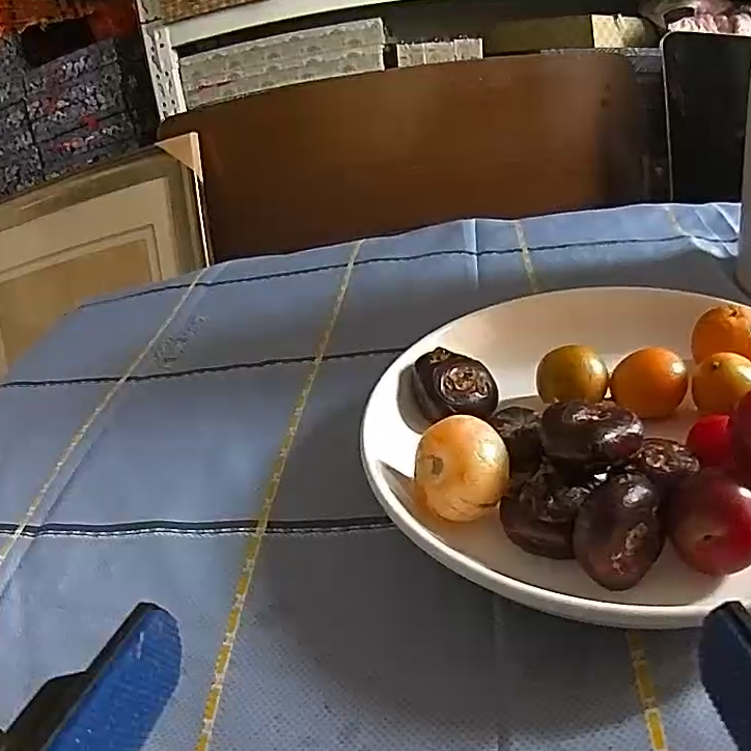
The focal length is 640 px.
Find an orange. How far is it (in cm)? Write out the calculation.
Pixel: (651, 380)
Opposite edges: (620, 362), (682, 400)
Apparent size = √((682 − 620)² + (400 − 362)²) = 73 px
Physical size ≈ 3.7 cm
Distance from the camera = focal length × physical size / apparent size = 640 × 3.7 / 73 = 32.4 cm
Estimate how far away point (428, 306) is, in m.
0.48
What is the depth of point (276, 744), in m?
0.20
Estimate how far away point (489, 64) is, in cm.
101.4
